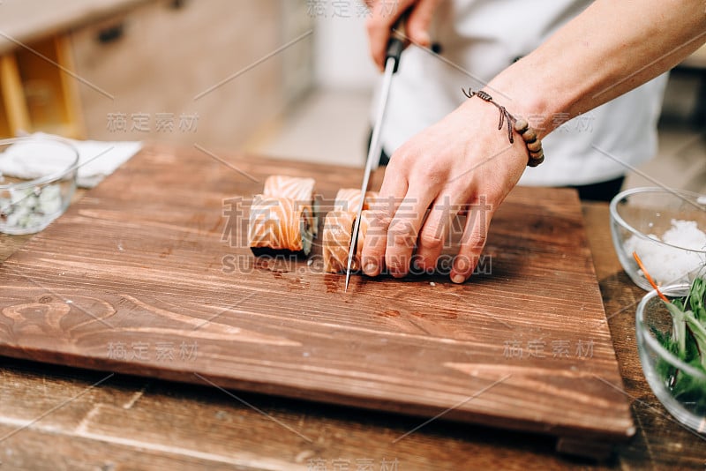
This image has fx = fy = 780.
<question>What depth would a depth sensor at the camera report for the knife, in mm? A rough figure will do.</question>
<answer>689</answer>
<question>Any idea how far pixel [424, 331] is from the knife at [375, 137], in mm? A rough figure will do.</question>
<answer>189</answer>
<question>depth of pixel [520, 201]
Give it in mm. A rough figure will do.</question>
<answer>773</answer>
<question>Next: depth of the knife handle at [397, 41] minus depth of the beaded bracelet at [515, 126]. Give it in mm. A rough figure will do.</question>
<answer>124</answer>
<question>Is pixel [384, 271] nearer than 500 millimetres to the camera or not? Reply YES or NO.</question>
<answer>NO.</answer>
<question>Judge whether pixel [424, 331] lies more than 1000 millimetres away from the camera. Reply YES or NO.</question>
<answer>NO.</answer>
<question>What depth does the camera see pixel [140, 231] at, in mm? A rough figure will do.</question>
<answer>700</answer>
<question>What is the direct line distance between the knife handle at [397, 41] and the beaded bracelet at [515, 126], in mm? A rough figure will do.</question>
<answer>181</answer>
